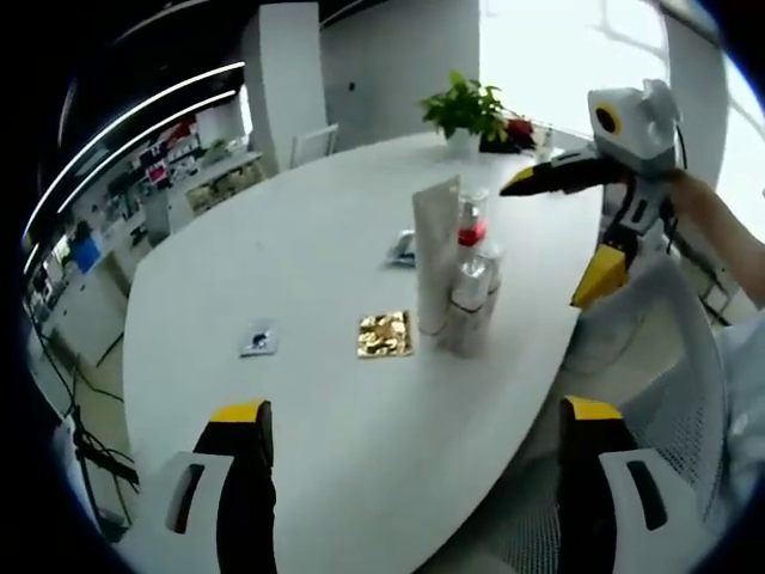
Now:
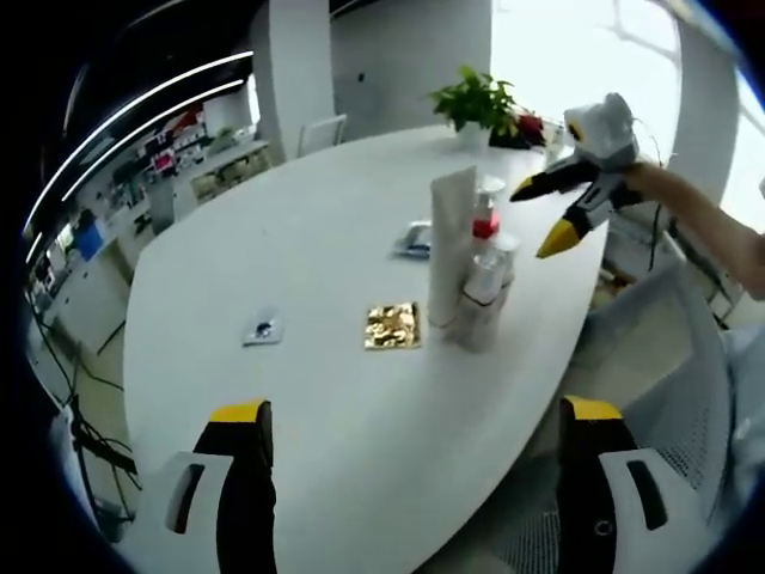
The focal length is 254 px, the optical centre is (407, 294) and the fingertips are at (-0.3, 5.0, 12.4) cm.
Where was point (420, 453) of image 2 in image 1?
[415, 458]
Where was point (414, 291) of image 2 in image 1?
[405, 299]
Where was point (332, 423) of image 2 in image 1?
[329, 430]
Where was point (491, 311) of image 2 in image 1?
[480, 317]
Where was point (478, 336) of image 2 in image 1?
[469, 342]
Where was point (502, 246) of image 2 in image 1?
[487, 254]
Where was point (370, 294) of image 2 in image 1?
[363, 304]
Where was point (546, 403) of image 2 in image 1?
[539, 405]
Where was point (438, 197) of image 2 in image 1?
[420, 209]
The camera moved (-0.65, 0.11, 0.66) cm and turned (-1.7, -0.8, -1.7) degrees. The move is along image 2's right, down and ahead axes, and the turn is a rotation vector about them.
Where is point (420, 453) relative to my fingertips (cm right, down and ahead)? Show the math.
Same point in image 1: (415, 458)
Lens distortion: too large to triangulate
Estimated depth ~ 19.6 cm
Right of the camera ~ 1.1 cm
Down from the camera ~ 14.3 cm
From the fingertips = (right, down, depth) - fingertips = (1.1, 14.3, 19.6) - (-0.3, 5.0, 12.4) = (1.4, 9.3, 7.2) cm
Is that point where the fingertips would close? no
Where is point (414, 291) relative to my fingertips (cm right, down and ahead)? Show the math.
Same point in image 1: (405, 299)
Lens distortion: small
Corrected for the turn = (405, 299) rotated by (1.7, 0.8, 1.7) degrees = (409, 291)
Parallax in x = 409 - 414 = -5 px, too small to triangulate
Estimated depth ~ 33.8 cm
Right of the camera = (x - centre x) * depth / focal length = (414 - 407) * 33.8 / 254 = 0.9 cm
Down from the camera = (y - centre y) * depth / focal length = (291 - 294) * 33.8 / 254 = -0.4 cm
From the fingertips = (right, down, depth) - fingertips = (0.9, -0.4, 33.8) - (-0.3, 5.0, 12.4) = (1.2, -5.4, 21.4) cm
Is that point where the fingertips would close? no
